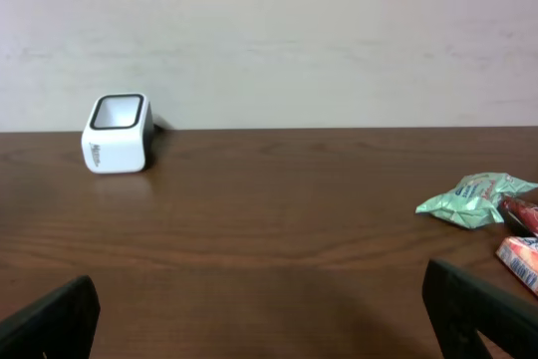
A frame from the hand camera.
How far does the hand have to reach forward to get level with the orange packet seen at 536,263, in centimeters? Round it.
Approximately 16 cm.

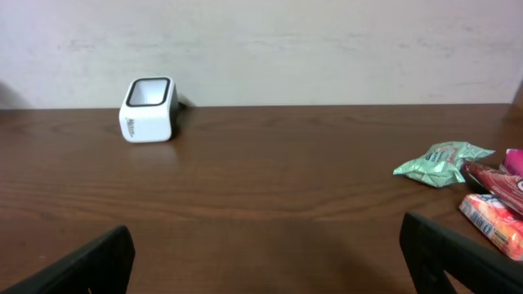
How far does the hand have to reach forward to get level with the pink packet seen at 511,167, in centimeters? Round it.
Approximately 23 cm.

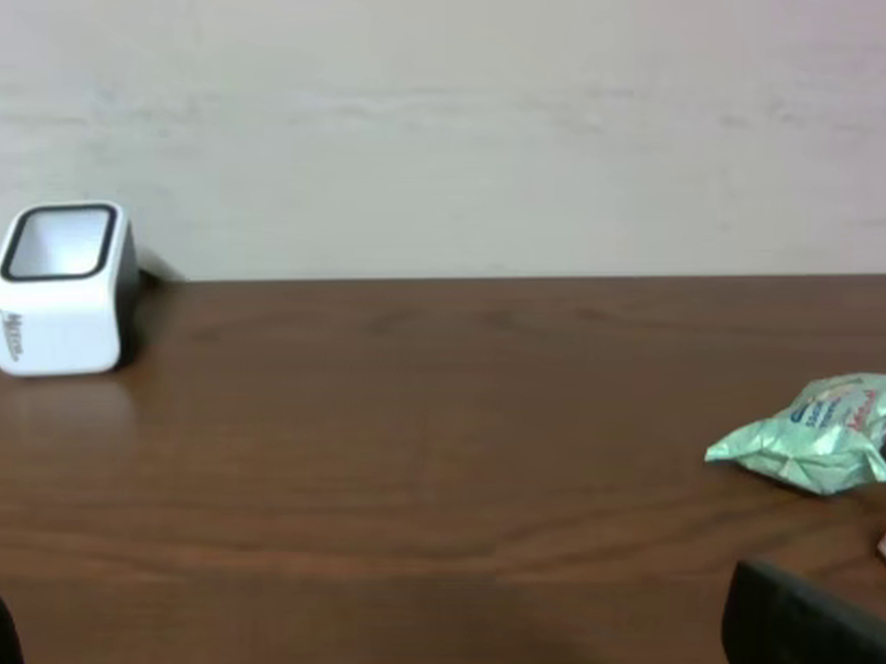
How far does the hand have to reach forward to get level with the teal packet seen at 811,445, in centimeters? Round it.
Approximately 23 cm.

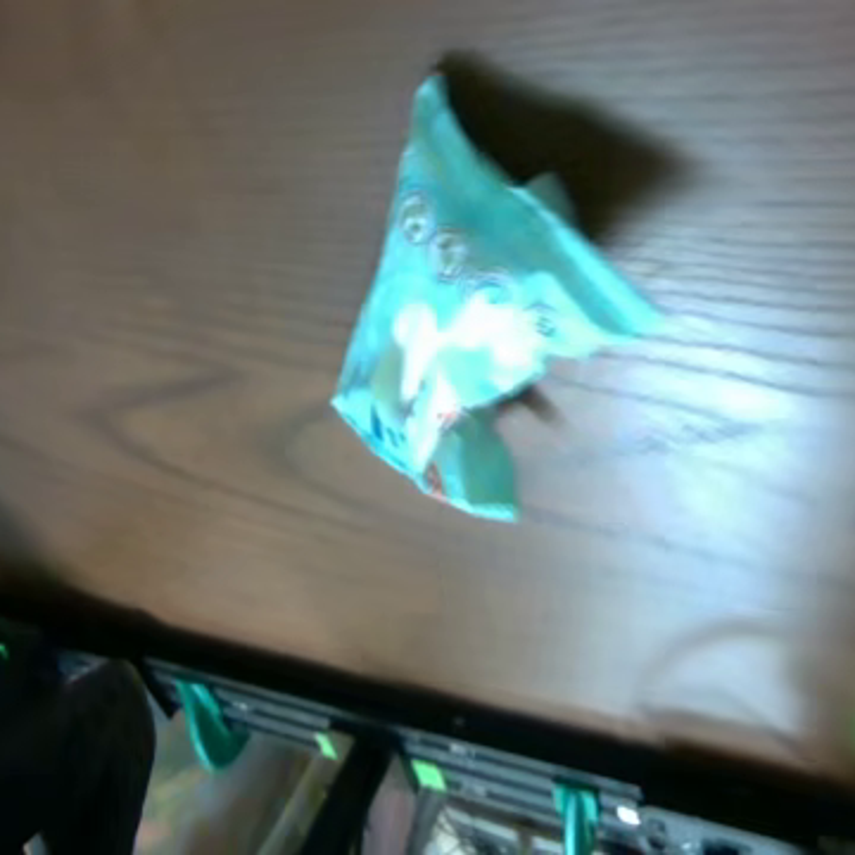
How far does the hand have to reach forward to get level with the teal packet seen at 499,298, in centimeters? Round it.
Approximately 11 cm.

